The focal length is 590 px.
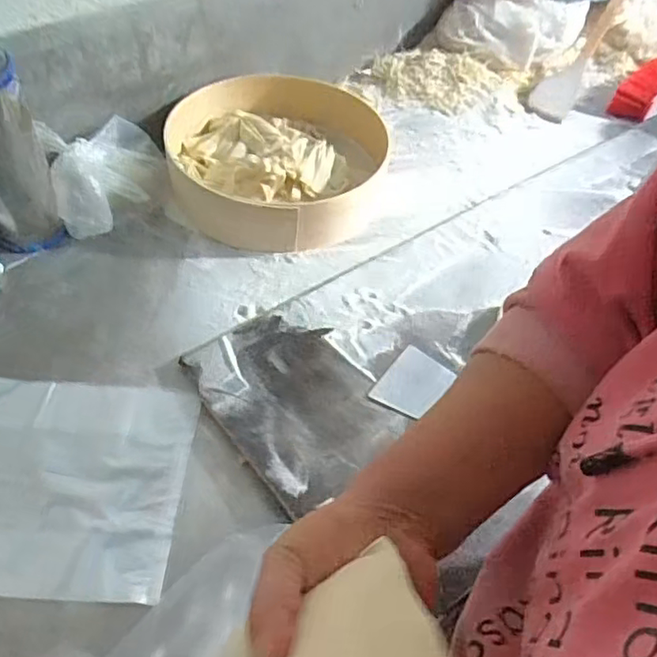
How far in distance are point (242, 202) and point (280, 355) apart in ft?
0.677

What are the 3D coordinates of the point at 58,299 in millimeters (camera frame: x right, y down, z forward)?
(-319, -32, 694)

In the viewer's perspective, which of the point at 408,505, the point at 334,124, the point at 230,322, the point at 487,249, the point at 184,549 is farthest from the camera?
the point at 334,124

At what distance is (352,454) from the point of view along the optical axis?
56.7cm

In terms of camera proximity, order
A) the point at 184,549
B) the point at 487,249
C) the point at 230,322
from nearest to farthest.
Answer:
the point at 184,549 < the point at 230,322 < the point at 487,249

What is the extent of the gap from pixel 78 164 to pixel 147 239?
11.8 centimetres

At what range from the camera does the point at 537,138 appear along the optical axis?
3.565 ft

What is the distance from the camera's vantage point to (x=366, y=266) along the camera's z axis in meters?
0.781

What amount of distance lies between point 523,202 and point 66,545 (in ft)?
2.511

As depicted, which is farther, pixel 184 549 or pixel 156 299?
pixel 156 299

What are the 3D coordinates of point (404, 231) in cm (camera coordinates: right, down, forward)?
(10.6, -13.4, 86.3)

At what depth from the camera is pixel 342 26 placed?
112.1 centimetres

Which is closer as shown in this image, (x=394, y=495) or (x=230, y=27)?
(x=394, y=495)

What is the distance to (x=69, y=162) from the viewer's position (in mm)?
736

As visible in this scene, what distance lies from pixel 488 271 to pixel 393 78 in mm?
530

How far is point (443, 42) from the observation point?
115.6cm

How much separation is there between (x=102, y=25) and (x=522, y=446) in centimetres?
71.0

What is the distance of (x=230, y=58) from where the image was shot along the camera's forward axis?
0.914 meters

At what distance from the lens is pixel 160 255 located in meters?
0.759

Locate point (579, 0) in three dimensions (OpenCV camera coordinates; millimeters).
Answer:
(501, -653, 1287)

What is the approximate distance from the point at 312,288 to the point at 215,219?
15.3cm

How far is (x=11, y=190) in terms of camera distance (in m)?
0.696
